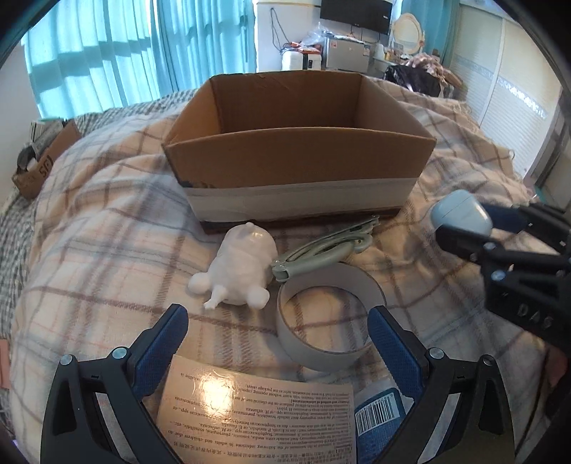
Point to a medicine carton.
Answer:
[257, 414]

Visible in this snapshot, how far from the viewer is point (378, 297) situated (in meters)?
0.152

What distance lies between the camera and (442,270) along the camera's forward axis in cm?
15.1

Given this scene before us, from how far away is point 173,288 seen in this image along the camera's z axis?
5.40 inches

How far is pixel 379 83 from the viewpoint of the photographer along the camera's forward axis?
33.1cm

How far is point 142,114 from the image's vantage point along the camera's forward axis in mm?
381

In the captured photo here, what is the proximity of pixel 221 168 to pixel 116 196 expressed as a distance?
13.6 centimetres

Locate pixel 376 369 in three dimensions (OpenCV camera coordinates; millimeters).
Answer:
(73, 92, 131)

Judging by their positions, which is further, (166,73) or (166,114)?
(166,73)

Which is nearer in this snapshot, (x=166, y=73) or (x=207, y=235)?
(x=207, y=235)

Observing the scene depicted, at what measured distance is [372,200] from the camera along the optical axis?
0.621 feet

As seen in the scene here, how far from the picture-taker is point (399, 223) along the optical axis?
8.40 inches

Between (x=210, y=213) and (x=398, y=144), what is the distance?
167 mm

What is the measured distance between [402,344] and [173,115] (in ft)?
1.290

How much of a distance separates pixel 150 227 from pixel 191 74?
7.428 ft

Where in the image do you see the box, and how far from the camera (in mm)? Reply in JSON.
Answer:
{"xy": [296, 164], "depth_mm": 149}

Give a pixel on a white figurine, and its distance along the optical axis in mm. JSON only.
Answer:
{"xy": [239, 271], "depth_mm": 145}

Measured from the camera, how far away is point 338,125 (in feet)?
0.977

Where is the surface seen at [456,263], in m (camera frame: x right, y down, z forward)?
(0.155, 0.016, 0.143)

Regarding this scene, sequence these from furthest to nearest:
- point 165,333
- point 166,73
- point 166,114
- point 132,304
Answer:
point 166,73 → point 166,114 → point 132,304 → point 165,333
